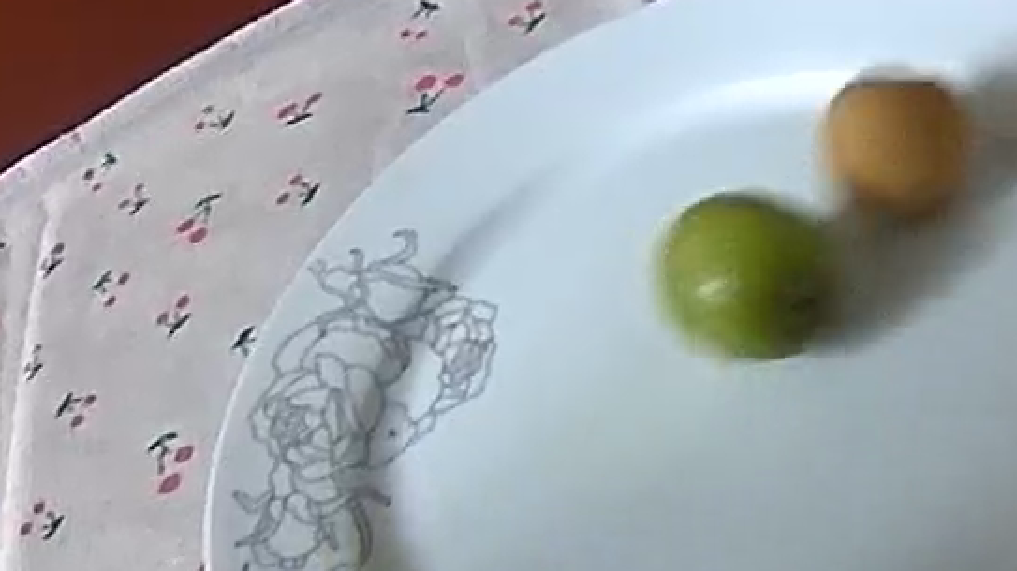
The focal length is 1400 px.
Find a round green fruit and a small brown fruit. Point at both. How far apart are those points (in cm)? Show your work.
Round green fruit: pixel (744, 279), depth: about 24.1 cm
Small brown fruit: pixel (894, 143), depth: about 24.9 cm
Offset across the image: about 3.7 cm
Depth offset = 24.9 - 24.1 = 0.8 cm
Total distance = sqrt(offset across the image^2 + depth offset^2) = sqrt(3.7^2 + 0.8^2) = 3.8 cm
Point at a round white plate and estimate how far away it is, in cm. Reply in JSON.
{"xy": [510, 570], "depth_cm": 24.2}
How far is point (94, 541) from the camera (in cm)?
29.5
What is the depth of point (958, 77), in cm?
27.1
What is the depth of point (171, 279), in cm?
34.4
